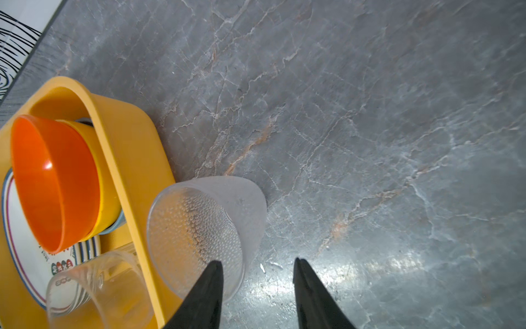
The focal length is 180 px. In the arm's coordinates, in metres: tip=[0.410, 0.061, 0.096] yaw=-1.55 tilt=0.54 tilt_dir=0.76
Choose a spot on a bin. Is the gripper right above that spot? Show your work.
Bin: pixel (125, 148)
Spot straight below the gripper: (287, 214)
Gap right in the image ≈ -0.123 m
Gap up in the image ≈ 0.057 m
Image right, in the arm's axes = (cos(yaw), sin(yaw)) = (cos(-1.55), sin(-1.55)) = (0.021, -1.000)
Image up, in the arm's axes = (-sin(yaw), cos(yaw)) = (1.000, 0.021)
Move = gap right · image right + gap up · image up = -0.123 · (0.021, -1.000) + 0.057 · (1.000, 0.021) = (0.054, 0.124) m
Goal = tip + move = (0.410, 0.061) + (0.054, 0.124) = (0.464, 0.185) m
Distance to move = √(0.054² + 0.124²) = 0.135 m
Lined up (within 0.02 m)? 0.135 ≥ 0.02, so no
